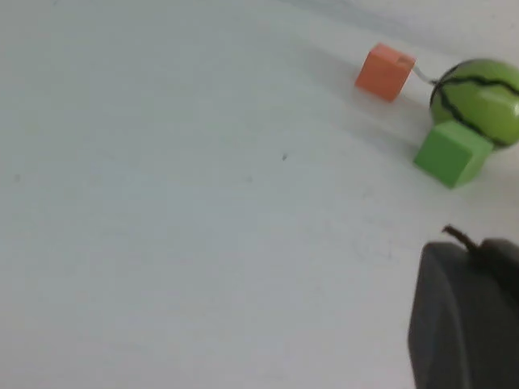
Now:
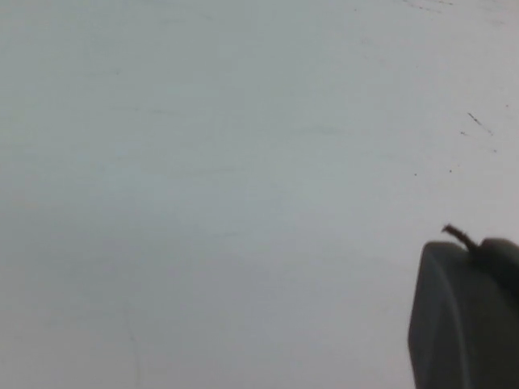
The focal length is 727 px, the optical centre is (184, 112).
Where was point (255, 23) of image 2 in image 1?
[219, 265]
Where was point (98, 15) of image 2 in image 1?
[77, 246]
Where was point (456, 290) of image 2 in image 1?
on the gripper
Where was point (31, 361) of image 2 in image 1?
out of view
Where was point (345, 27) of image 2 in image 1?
[301, 277]
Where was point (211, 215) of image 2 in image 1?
out of view
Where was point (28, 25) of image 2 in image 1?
[11, 251]
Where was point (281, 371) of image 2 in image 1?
out of view
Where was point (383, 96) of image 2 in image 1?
[333, 350]
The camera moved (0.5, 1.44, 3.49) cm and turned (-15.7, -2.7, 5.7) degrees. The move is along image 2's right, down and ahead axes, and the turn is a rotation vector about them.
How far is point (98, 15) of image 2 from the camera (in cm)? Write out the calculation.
In image 1: (77, 246)
Lens distortion: small
Without the rotation = (77, 246) rotated by (15.7, 2.7, -5.7) degrees = (117, 53)
Disparity in y = 53 - 15 = 38 px
Pixels from centre = 53 - 112 = -59 px
Depth = (focal length × move down - pixels from centre × move ahead) / disparity = (727 × 1.44 - (-59) × 3.49) / 38 = (1046.88 - (-205.91)) / 38 = 1252.79 / 38 = 33.0 cm
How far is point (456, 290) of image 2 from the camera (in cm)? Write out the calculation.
In image 1: it moves with the camera, so can't triangulate
Estimated depth ≈ 9.6 cm
